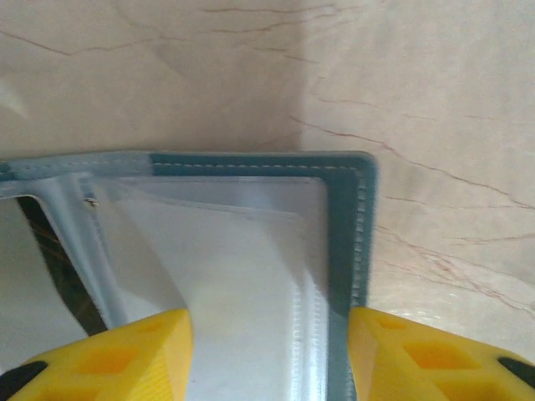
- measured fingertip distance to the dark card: 7 centimetres
